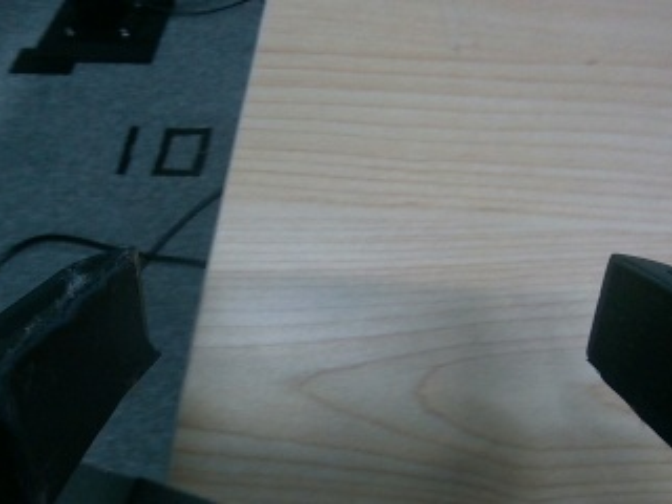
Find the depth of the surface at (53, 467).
6.3 centimetres
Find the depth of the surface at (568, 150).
15.8 centimetres
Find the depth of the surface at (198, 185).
93.5 centimetres
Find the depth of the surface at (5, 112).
103.6 centimetres
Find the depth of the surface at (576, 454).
10.4 centimetres
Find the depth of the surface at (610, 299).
8.7 centimetres
